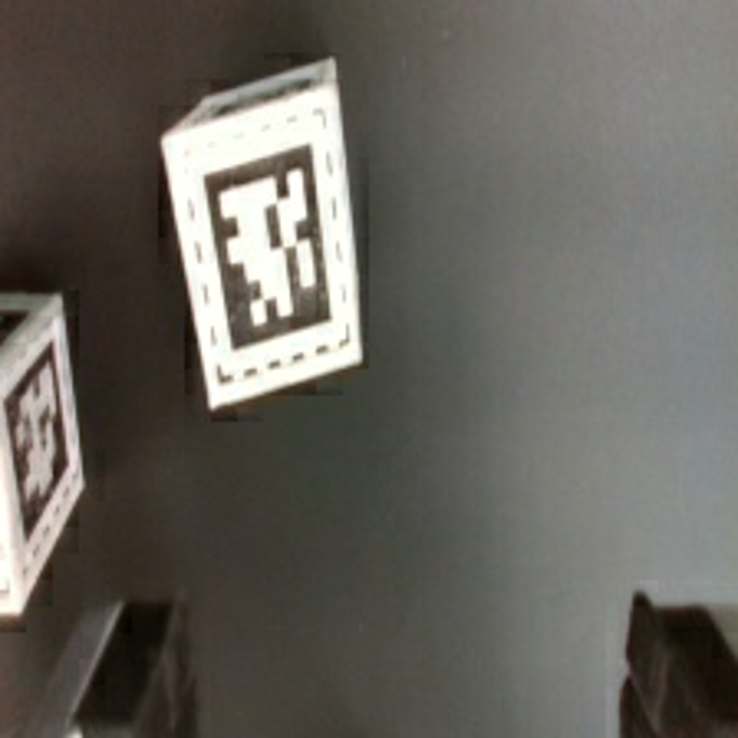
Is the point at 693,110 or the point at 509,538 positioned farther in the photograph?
the point at 509,538

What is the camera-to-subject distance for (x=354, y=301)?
102 mm

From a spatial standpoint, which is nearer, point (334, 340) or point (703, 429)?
point (334, 340)

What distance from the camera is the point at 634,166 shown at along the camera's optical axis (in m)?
0.13

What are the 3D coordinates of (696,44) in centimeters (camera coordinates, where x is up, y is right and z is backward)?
(4.3, 7.7, -12.4)

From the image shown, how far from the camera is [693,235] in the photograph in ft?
0.44

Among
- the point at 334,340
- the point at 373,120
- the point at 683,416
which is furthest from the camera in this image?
the point at 683,416

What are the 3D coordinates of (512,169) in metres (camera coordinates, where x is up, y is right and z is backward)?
(0.027, 0.034, -0.128)

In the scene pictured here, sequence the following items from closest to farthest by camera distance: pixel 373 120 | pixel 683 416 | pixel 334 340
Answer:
pixel 334 340
pixel 373 120
pixel 683 416

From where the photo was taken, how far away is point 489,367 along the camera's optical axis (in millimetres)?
139

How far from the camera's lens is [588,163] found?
0.13 metres

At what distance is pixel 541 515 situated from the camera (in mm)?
151

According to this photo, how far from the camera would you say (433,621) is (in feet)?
0.52

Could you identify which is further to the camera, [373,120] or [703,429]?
[703,429]

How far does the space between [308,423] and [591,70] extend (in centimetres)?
8.6

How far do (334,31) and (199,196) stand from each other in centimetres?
4.1

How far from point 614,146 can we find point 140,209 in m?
0.12

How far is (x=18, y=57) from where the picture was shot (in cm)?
11.6

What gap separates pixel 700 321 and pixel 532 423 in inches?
1.84

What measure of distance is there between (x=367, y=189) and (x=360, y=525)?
0.178 feet

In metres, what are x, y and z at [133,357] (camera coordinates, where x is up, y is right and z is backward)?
(0.001, -0.061, -0.133)

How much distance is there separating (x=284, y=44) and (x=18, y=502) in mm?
80

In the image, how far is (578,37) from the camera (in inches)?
4.82
